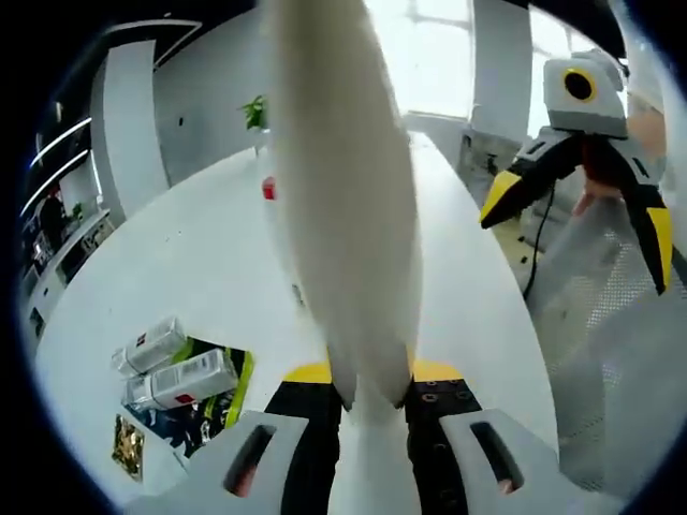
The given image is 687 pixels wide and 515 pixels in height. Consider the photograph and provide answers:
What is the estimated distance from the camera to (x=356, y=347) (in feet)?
0.217

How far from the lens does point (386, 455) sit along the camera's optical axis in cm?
11.2

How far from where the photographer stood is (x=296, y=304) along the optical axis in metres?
0.221

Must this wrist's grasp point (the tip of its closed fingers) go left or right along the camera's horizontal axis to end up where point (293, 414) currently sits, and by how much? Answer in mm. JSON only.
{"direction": "left", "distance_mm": 22}

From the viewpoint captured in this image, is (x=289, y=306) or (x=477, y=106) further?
(x=477, y=106)

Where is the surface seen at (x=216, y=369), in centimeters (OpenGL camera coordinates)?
(-11.1, -7.9, -12.9)

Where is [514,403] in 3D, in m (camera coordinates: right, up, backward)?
(0.121, -0.114, -0.128)

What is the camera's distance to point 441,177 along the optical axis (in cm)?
54.4

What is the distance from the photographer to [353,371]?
72 mm

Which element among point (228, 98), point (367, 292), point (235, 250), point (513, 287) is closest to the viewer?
point (367, 292)

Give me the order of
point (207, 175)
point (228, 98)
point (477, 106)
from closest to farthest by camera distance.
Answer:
1. point (207, 175)
2. point (477, 106)
3. point (228, 98)

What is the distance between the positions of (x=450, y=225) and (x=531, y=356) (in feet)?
0.772

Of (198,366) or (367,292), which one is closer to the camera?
(367,292)

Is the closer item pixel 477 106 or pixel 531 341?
pixel 531 341

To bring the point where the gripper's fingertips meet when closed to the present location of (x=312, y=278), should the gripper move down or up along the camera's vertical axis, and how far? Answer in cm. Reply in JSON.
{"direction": "up", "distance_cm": 4.7}

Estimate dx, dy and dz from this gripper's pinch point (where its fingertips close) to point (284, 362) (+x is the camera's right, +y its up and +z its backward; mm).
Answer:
(-65, -32, -46)

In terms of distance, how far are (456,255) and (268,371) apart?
254 mm

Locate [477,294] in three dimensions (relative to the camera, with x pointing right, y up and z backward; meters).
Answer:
(0.122, -0.033, -0.227)

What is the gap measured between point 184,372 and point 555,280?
371mm

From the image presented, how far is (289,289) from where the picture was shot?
0.237 m

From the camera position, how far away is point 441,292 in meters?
0.232

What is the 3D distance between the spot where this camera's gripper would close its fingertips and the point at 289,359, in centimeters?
8.4

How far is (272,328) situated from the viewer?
0.196 meters

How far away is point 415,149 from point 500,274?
76.8cm

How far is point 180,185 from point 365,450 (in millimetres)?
1096

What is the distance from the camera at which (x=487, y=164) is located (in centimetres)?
167.1

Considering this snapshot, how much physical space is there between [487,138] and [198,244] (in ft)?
6.887
